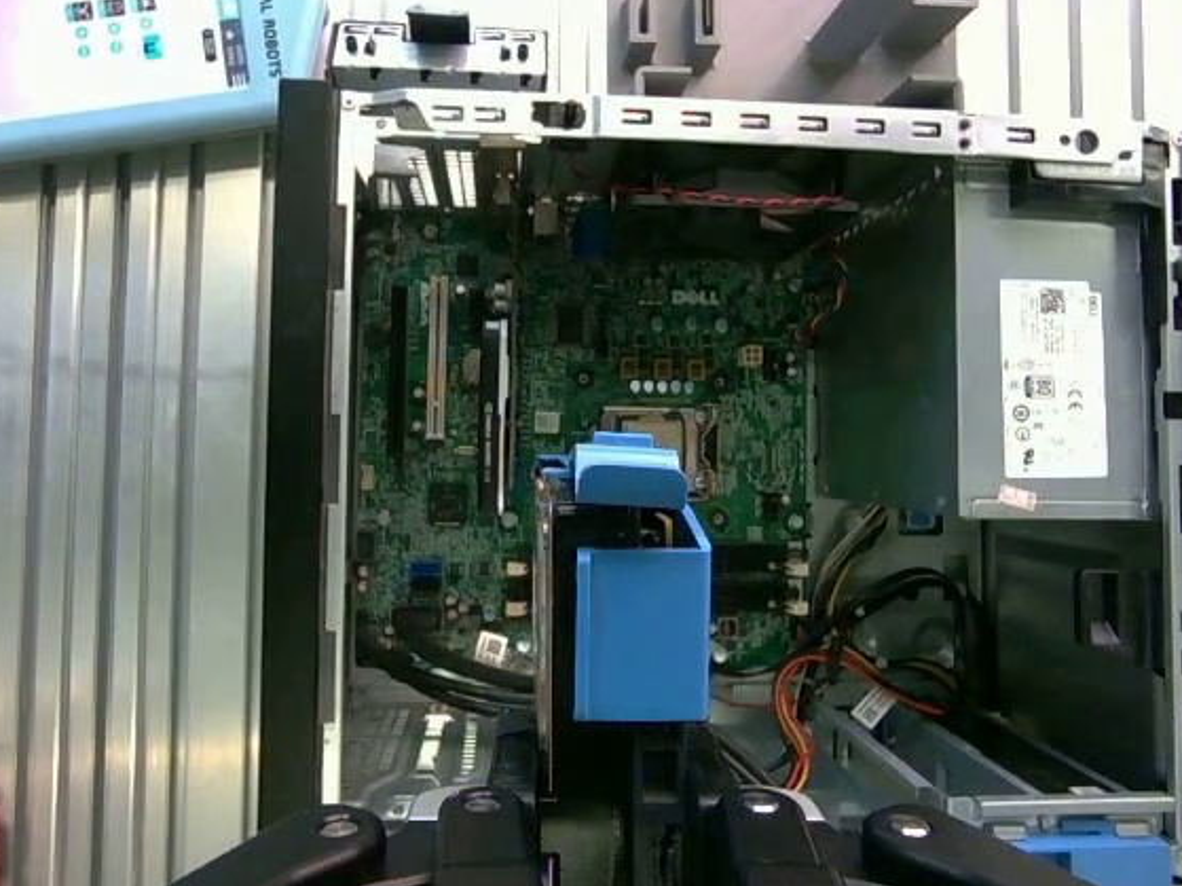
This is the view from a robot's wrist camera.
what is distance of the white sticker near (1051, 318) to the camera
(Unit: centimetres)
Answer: Somewhere near 32.8 cm.
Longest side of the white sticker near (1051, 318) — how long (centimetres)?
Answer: About 7.7 cm, I think.
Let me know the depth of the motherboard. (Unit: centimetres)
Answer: Estimated at 45.4 cm.
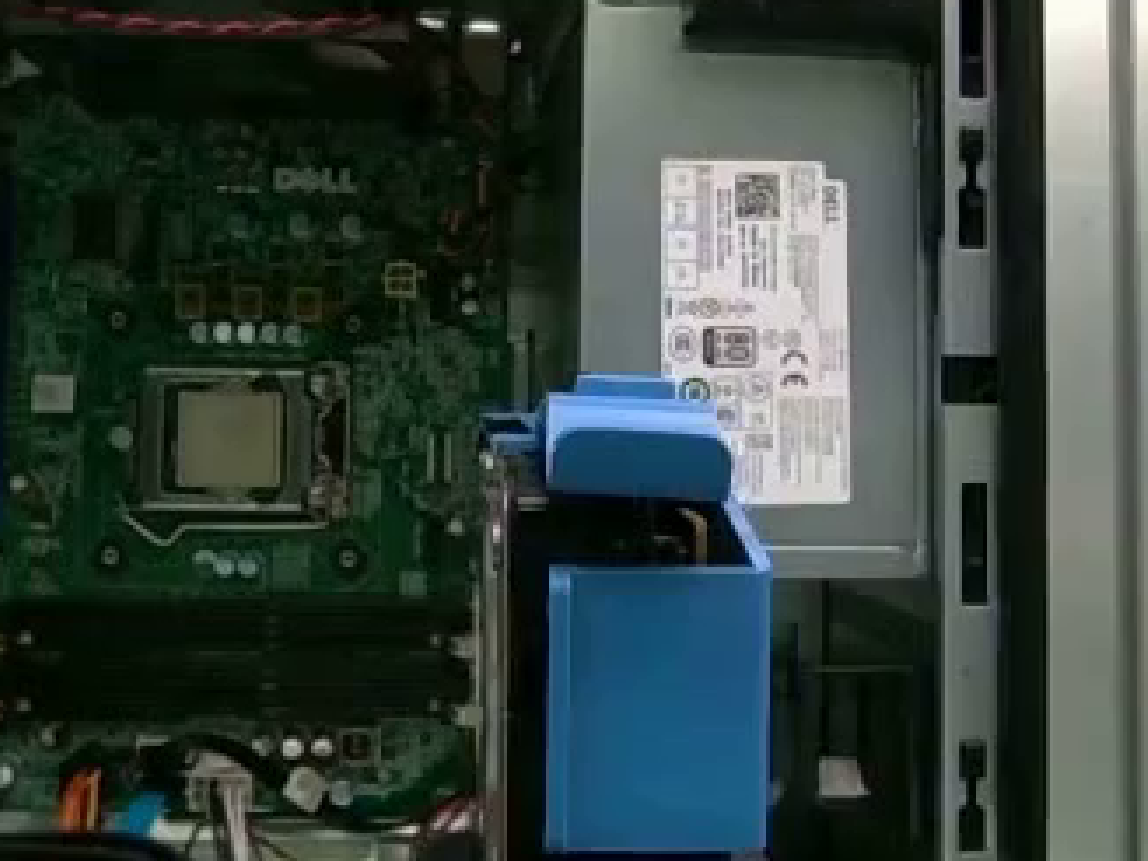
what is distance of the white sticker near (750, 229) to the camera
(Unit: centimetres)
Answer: Somewhere near 31.3 cm.
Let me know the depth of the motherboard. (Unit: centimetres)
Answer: Estimated at 43.9 cm.
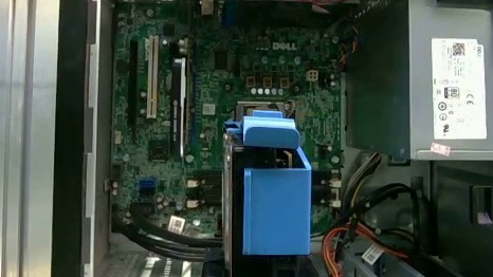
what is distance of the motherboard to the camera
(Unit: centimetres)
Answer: Somewhere near 45.5 cm.
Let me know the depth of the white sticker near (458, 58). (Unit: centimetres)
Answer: Estimated at 32.3 cm.
